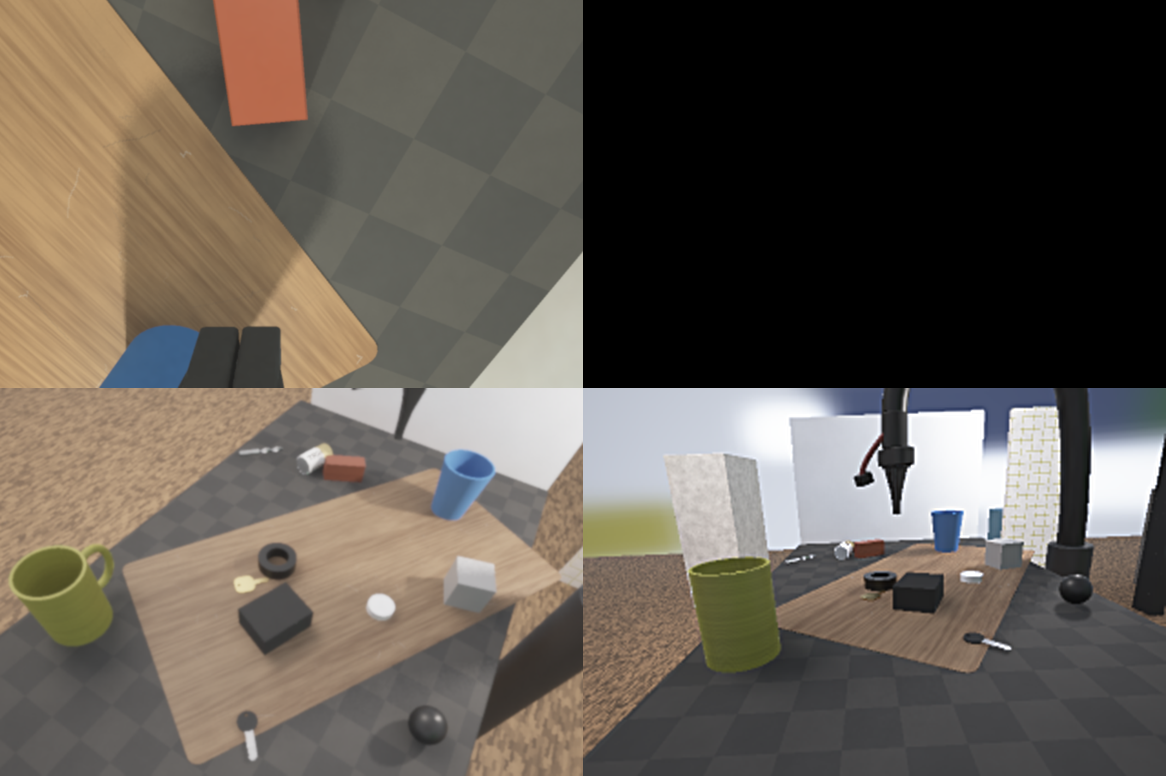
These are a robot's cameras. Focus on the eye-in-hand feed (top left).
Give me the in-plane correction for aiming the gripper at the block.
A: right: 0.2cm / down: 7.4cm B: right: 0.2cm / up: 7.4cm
B
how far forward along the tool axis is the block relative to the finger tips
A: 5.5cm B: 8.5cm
A
